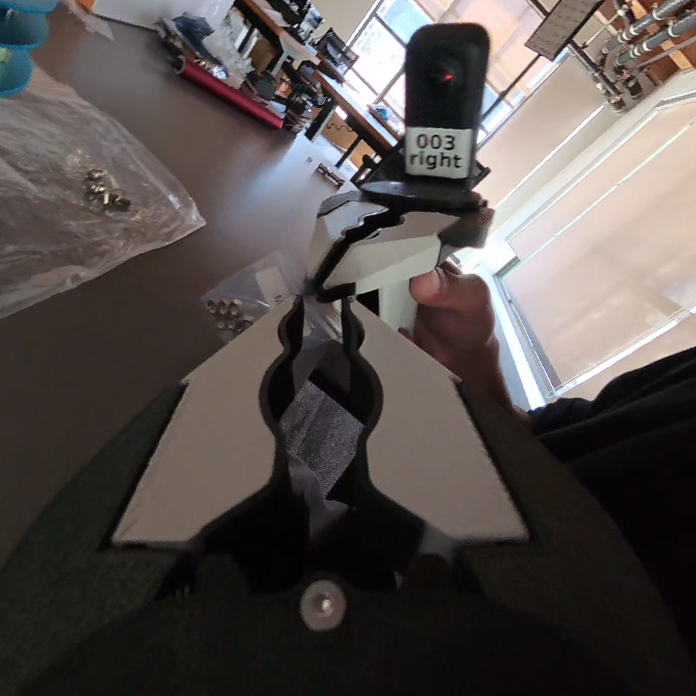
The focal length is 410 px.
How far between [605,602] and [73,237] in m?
0.213

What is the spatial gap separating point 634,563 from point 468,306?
7.51 inches

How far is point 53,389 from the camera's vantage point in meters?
0.129

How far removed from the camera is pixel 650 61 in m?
4.169

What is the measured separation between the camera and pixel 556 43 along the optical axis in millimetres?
2205

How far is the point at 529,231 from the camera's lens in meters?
4.819

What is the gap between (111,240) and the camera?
19.1cm

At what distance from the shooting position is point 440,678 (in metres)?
0.047

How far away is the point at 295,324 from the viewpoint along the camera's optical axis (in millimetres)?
121

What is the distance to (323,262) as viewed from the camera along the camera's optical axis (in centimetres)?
15.6

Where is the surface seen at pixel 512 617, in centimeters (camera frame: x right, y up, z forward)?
(2.0, -3.3, 5.2)

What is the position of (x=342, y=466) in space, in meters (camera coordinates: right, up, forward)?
(-0.009, -0.134, 0.471)

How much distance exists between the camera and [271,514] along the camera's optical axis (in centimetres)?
7.0

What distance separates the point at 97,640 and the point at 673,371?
1.151 ft

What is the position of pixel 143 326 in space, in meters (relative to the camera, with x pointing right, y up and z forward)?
(-0.089, 0.010, 0.172)
